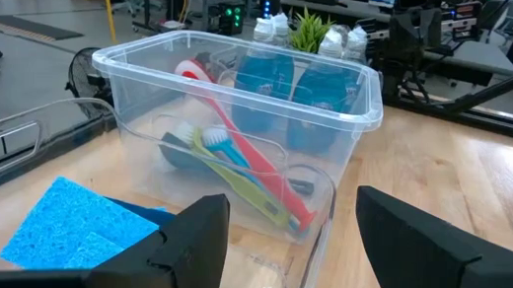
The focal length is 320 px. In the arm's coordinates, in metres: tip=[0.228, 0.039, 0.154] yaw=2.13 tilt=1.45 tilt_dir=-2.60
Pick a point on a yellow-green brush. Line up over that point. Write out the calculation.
Yellow-green brush: at (242, 180)
Going straight down, the gripper lands: below the picture
Gap right in the picture: about -0.011 m
Gap up in the picture: about 0.165 m
Picture right, in the arm's axes = (cos(yaw), sin(yaw)) = (cos(2.13), sin(2.13)) = (-0.531, 0.848)
Picture up, in the arm's axes = (-sin(yaw), cos(yaw)) = (-0.848, -0.531)
Move = gap right * picture right + gap up * picture up = -0.011 * (-0.531, 0.848) + 0.165 * (-0.848, -0.531) = (-0.134, -0.097) m
Goal = tip + move = (0.228, 0.039) + (-0.134, -0.097) = (0.094, -0.058) m
Distance to move = sqrt((-0.134)^2 + (-0.097)^2) = 0.165 m
Lined up already (within 0.02 m)? 0.165 >= 0.02, so no
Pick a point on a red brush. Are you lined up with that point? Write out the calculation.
Red brush: at (237, 134)
Going straight down, the gripper lands: below the picture
Gap right in the picture: about -0.021 m
Gap up in the picture: about 0.166 m
Picture right, in the arm's axes = (cos(yaw), sin(yaw)) = (cos(2.13), sin(2.13)) = (-0.531, 0.848)
Picture up, in the arm's axes = (-sin(yaw), cos(yaw)) = (-0.848, -0.531)
Move = gap right * picture right + gap up * picture up = -0.021 * (-0.531, 0.848) + 0.166 * (-0.848, -0.531) = (-0.130, -0.106) m
Goal = tip + move = (0.228, 0.039) + (-0.130, -0.106) = (0.098, -0.067) m
Distance to move = sqrt((-0.130)^2 + (-0.106)^2) = 0.168 m
Lined up (within 0.02 m)? 0.168 >= 0.02, so no
